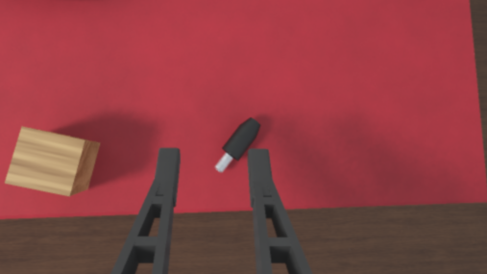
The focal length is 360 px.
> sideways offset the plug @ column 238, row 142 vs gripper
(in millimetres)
12 millimetres right
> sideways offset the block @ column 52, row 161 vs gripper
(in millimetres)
72 millimetres left
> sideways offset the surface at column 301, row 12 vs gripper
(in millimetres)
52 millimetres right
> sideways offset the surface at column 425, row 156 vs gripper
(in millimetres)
127 millimetres right
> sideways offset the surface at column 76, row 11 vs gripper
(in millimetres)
78 millimetres left
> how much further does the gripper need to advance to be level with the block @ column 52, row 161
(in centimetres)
0.6 centimetres
